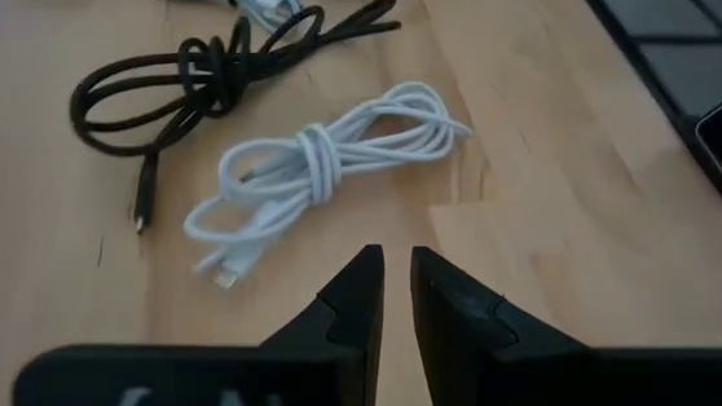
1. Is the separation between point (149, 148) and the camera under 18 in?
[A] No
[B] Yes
[B]
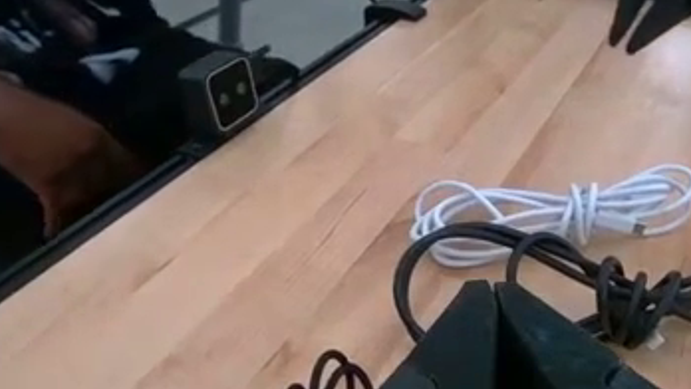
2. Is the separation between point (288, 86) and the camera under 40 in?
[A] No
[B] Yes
[B]
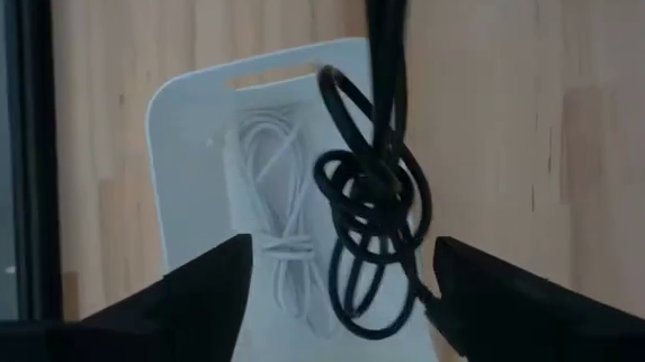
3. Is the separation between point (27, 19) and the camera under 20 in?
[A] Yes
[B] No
[A]
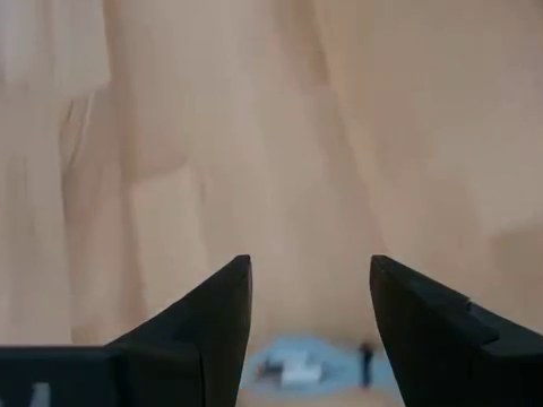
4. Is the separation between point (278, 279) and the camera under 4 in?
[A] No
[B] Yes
[A]
